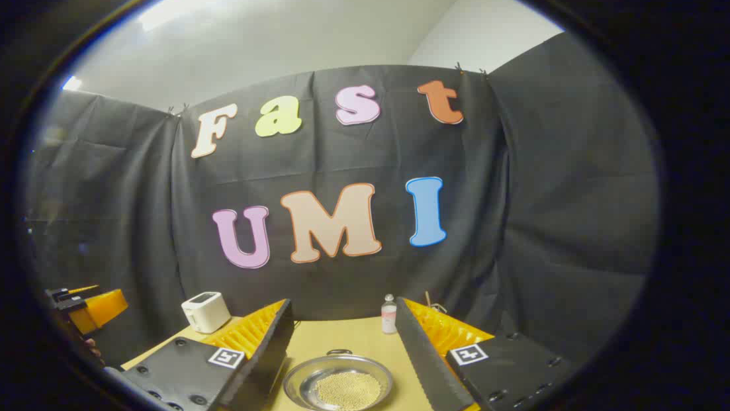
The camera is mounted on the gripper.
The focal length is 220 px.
If I'm looking through this camera, how far away is point (410, 119)?
(A) 139 mm (B) 894 mm (C) 258 mm (D) 480 mm
Answer: (B) 894 mm
Which one is closer up, point (222, 239) or point (470, 287)?
(A) point (222, 239) (B) point (470, 287)
Answer: (A) point (222, 239)
How far from the camera would you say point (214, 271) is?
(A) 432 mm (B) 723 mm
Answer: (B) 723 mm
Could you estimate how far point (196, 116) is from the camera?
(A) 733 mm (B) 1262 mm
Answer: (A) 733 mm
